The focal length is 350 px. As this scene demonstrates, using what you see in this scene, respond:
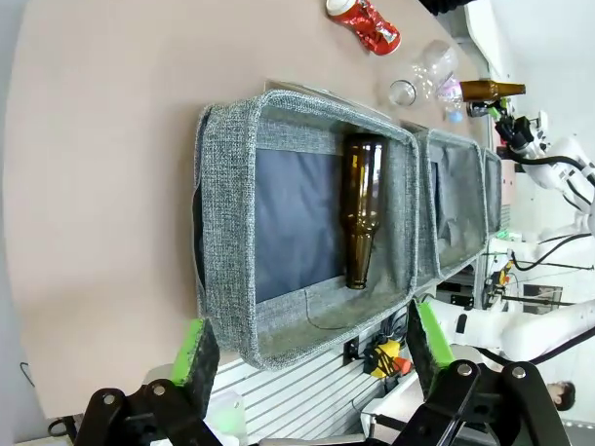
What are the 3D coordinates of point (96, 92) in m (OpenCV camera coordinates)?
(-0.149, -0.098, 0.221)

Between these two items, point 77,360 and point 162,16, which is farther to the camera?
point 162,16

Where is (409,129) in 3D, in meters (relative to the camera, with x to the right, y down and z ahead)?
(0.200, -0.169, 0.599)

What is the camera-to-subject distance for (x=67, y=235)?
0.215m

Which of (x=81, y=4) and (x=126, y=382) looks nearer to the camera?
(x=81, y=4)

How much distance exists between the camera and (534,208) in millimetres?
2752

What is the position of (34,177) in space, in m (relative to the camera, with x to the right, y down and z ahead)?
(-0.179, -0.032, 0.194)

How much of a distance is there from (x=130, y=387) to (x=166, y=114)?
0.229 m

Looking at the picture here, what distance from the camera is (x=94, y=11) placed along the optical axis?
20.5cm

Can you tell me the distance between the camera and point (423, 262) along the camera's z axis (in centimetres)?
47.8

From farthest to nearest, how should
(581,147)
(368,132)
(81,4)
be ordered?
(581,147), (368,132), (81,4)

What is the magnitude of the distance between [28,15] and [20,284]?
0.635 feet

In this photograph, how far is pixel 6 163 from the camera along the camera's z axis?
0.177 meters

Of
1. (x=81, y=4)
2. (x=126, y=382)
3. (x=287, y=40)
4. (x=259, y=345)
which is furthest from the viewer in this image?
(x=287, y=40)

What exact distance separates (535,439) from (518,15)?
122.93 inches

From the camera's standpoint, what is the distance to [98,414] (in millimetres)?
85

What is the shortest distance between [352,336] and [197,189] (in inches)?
8.38

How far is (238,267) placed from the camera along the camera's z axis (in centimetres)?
25.2

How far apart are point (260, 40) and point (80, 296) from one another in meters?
0.294

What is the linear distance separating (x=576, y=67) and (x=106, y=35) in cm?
371.2

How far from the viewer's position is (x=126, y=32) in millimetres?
230

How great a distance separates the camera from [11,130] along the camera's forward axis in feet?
0.579

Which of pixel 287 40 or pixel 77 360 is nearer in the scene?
pixel 77 360
